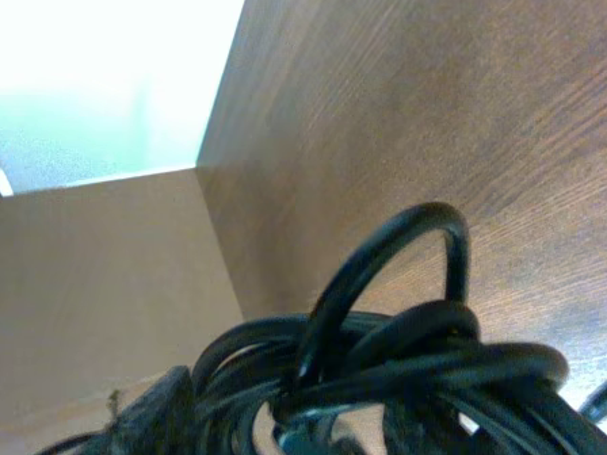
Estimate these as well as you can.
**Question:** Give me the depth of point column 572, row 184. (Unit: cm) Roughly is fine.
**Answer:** 27 cm, roughly.

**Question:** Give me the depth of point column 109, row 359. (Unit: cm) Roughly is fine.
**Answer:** 75 cm, roughly.

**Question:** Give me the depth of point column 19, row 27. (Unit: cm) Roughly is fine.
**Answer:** 52 cm, roughly.

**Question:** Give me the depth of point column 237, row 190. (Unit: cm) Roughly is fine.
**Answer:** 77 cm, roughly.

